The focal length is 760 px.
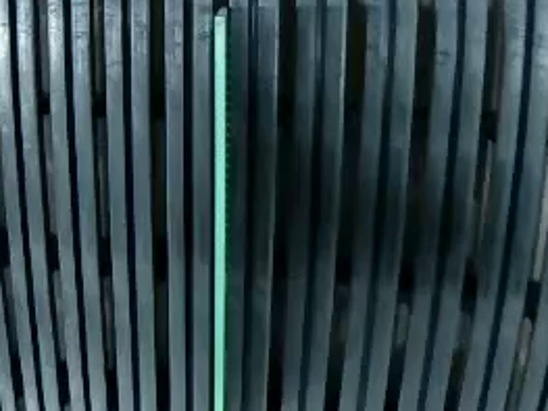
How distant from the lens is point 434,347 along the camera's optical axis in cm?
19.0

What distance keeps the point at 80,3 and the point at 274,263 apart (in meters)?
0.08

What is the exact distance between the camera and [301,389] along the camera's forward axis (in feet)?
0.66

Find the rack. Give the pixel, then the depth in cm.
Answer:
(219, 218), 18.2 cm

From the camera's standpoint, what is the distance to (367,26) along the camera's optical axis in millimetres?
170

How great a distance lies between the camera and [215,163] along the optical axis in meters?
0.18

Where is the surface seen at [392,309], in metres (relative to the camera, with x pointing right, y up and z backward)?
(0.030, -0.026, -0.187)

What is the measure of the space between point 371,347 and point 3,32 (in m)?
0.13

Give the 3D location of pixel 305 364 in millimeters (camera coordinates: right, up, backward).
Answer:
(9, -42, -198)

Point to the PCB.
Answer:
(219, 322)

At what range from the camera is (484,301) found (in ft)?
0.60

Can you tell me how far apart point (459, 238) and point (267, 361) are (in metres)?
0.06

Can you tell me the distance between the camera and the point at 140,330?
0.661ft

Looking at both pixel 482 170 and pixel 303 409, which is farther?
pixel 303 409

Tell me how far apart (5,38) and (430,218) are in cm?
11.6

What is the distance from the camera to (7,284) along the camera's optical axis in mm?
209

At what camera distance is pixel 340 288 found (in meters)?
0.19

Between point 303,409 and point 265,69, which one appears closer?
point 265,69
